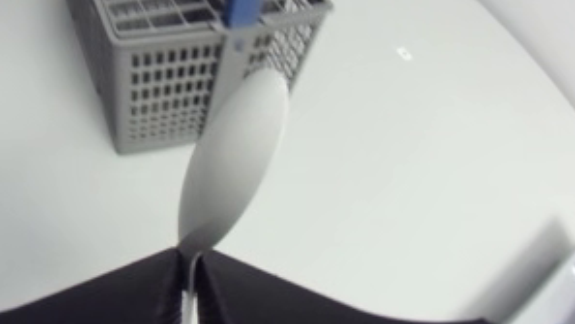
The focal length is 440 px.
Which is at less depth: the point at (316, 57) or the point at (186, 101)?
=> Going with the point at (186, 101).
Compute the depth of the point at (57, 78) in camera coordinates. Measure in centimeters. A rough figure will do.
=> Roughly 33 cm.
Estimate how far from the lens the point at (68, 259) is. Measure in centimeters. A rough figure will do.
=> It's about 26 cm away.
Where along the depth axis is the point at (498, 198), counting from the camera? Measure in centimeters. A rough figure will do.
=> 41 cm from the camera.
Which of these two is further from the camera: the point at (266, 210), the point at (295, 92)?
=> It's the point at (295, 92).
